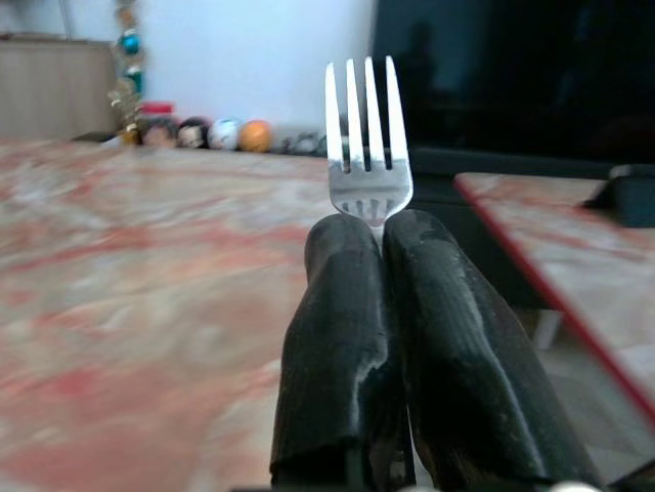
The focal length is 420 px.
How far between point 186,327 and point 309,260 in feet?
0.814

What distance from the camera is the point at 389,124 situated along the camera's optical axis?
0.127 meters

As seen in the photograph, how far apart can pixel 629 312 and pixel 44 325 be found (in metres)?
0.484

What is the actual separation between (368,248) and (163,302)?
0.293m

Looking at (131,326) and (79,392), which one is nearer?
(79,392)

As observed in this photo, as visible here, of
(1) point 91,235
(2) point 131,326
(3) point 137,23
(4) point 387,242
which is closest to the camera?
(4) point 387,242

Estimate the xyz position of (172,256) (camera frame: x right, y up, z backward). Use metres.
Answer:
(-0.153, -0.014, -0.405)

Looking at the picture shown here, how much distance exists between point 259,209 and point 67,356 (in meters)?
0.307

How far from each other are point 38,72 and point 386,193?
105.4 cm

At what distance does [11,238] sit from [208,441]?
0.343 metres

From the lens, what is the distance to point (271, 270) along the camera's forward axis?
1.298 feet

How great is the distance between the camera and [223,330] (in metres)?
0.304

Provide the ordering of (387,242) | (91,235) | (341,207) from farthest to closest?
(91,235) → (341,207) → (387,242)

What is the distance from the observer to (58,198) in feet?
1.729

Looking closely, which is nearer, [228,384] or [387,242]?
[387,242]

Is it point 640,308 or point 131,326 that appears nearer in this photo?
point 131,326

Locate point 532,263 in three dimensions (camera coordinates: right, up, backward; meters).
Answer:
(0.225, -0.023, -0.450)

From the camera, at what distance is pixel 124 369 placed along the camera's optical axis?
0.261 meters

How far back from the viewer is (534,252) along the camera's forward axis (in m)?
0.472

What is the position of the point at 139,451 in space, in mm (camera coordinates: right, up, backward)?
(-96, -107, -210)

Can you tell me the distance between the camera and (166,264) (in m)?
0.389

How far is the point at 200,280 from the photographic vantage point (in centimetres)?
36.8

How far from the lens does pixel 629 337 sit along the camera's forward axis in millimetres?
334
